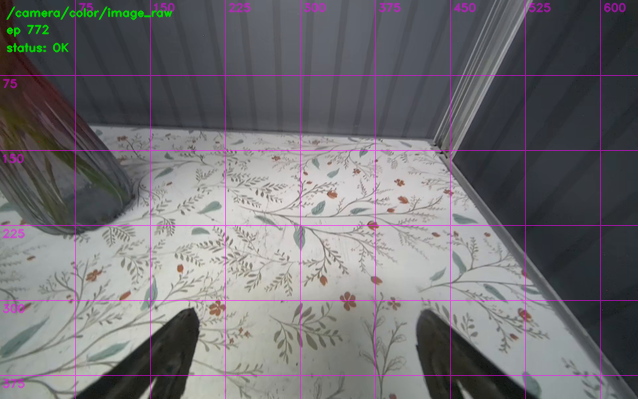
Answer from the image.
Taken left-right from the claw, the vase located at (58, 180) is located 10.0 inches to the left.
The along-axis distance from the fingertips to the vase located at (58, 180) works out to 6.0 inches.
